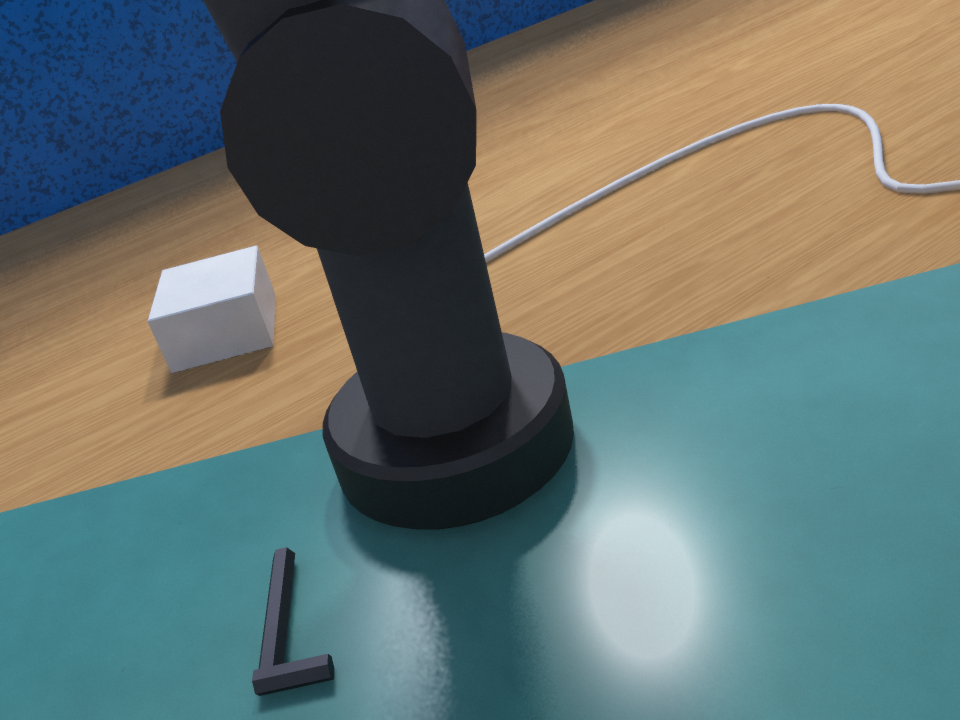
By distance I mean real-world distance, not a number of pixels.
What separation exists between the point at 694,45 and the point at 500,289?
1.557 feet

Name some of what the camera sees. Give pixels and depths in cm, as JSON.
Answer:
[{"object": "box", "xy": [213, 309], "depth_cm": 55.6}]

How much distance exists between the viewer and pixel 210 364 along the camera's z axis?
1.879 ft

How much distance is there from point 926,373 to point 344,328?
261mm

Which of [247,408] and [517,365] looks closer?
[517,365]

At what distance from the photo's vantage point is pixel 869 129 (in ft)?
2.158

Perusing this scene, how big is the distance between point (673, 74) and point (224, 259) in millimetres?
467

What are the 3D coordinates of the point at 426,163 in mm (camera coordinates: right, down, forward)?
(-18, -68, 323)

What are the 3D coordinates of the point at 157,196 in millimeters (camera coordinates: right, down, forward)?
(-299, -151, 868)

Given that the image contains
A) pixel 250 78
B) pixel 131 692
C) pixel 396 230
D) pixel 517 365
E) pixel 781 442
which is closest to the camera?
pixel 250 78

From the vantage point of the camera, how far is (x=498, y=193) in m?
0.706

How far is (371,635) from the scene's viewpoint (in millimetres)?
361

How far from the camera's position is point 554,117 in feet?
2.705

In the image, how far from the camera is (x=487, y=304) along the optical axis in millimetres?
392

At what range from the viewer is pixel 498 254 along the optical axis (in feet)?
2.012

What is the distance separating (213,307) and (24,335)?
0.200 metres

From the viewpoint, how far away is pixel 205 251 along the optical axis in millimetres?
729

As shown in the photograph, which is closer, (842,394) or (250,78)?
(250,78)
